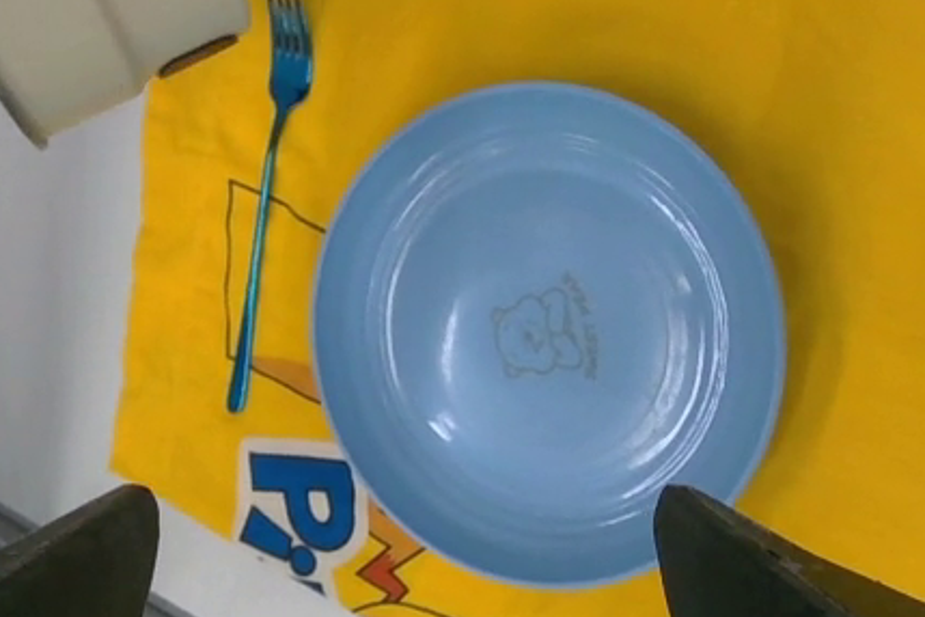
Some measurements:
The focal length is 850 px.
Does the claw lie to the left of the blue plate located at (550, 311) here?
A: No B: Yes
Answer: B
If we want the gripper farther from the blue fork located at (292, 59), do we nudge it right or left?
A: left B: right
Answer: B
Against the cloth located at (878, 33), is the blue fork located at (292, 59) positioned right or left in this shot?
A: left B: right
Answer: A
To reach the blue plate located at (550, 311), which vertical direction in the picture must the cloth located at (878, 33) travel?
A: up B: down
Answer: B
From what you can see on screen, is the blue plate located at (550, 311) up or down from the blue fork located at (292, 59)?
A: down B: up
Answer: A
